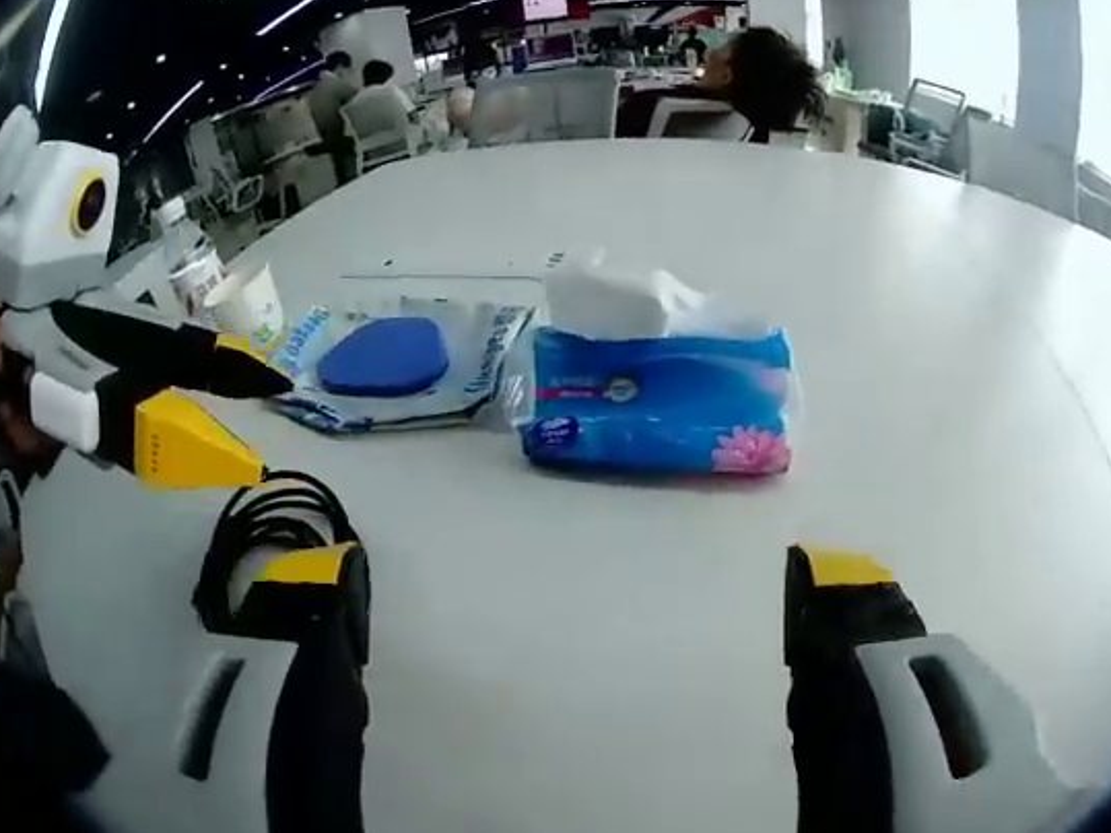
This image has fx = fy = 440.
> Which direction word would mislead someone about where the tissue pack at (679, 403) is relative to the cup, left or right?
left
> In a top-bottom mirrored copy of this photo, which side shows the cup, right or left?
left
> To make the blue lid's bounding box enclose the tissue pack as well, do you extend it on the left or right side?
right
